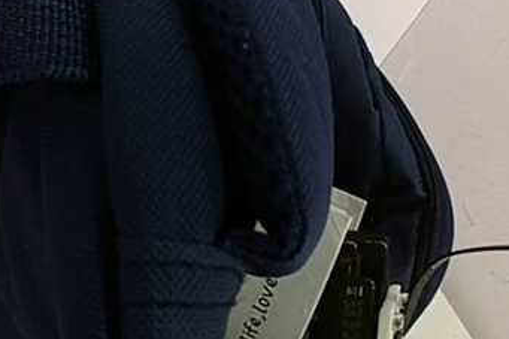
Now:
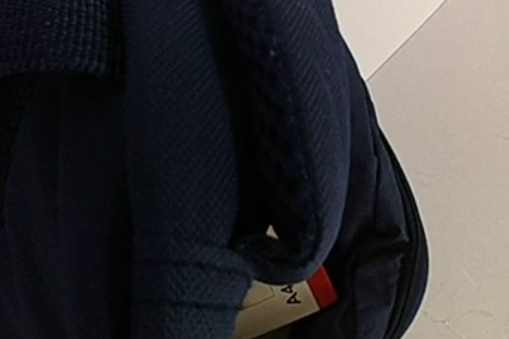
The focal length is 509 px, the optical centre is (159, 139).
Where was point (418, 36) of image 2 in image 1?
out of view
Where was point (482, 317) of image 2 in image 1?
out of view
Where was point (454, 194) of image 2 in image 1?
out of view
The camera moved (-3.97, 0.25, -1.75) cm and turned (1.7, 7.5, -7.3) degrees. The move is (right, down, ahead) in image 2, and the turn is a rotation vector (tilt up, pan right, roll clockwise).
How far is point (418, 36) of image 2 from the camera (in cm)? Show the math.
In image 1: out of view, so can't triangulate
Depth: about 82.2 cm
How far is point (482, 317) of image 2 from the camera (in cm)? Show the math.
In image 1: out of view, so can't triangulate
Depth: about 69.9 cm
